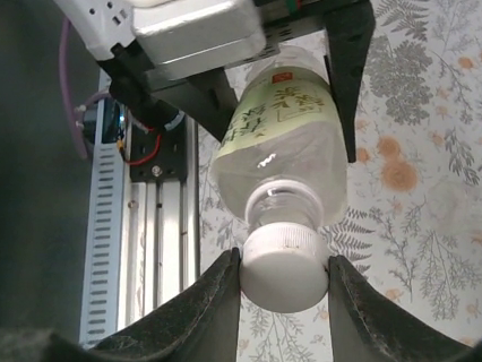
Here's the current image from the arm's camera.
Say the depth of the bottle at <277, 123>. around 7.6 inches
